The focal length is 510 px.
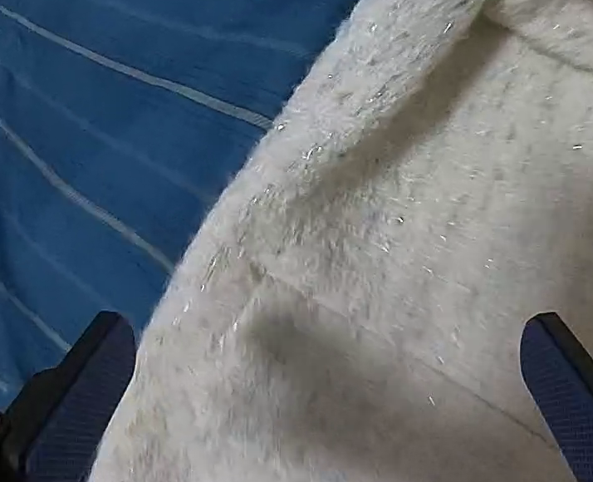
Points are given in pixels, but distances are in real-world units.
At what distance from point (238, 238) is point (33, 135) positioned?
169 millimetres

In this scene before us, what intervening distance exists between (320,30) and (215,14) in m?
0.057

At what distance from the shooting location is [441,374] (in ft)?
0.469

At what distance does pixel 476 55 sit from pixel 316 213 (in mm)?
76

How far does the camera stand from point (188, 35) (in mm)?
220

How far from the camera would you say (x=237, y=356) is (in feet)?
0.539

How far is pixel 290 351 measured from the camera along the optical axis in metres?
0.159

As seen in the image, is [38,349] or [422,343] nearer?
[422,343]

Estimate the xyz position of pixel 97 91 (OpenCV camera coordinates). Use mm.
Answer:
(-104, -74, 239)

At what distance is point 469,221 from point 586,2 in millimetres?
89

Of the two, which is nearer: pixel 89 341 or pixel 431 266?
pixel 89 341

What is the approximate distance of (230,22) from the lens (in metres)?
0.212

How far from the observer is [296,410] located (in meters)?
0.155

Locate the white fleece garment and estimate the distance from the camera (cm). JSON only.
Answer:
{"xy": [569, 120], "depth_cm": 14.1}

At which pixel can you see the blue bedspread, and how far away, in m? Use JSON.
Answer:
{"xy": [120, 5], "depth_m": 0.244}

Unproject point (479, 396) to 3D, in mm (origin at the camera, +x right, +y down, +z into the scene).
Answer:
(53, 48, 139)

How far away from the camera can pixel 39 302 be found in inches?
9.10

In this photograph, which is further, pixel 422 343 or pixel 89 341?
pixel 422 343

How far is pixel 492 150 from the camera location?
0.147 m
